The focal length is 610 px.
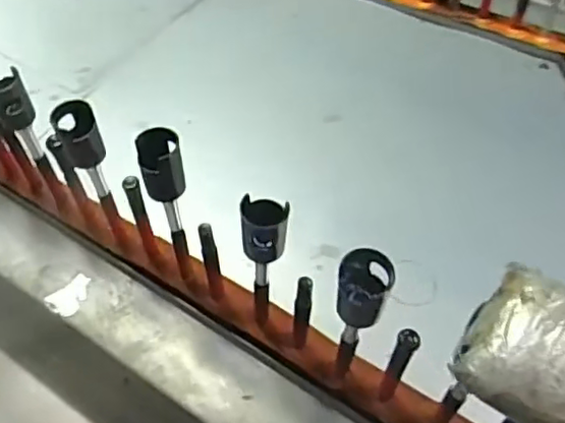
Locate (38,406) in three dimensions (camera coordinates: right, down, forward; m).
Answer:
(-0.357, 0.282, 0.884)

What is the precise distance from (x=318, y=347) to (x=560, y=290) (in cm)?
33.7

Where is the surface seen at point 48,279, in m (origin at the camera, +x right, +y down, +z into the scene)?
(-0.310, 0.089, 0.788)

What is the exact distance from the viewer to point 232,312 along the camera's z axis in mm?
731

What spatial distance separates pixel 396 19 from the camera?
1.229 m

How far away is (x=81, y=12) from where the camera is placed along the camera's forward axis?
3.908 feet

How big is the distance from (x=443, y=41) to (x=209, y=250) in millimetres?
763

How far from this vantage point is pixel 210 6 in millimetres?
1201

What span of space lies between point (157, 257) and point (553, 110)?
0.776 m

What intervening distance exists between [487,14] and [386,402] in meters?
0.784

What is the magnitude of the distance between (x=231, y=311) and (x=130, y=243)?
161mm

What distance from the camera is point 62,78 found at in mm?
1028

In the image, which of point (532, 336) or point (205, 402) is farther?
point (205, 402)

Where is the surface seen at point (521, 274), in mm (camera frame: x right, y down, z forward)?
(161, 41, 435)

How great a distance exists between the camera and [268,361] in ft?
2.349

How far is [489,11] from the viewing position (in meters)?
1.138

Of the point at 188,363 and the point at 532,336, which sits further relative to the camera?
the point at 188,363

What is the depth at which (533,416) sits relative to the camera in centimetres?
39.5

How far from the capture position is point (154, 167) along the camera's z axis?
22.71 inches

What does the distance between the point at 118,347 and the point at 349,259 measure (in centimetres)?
34.7
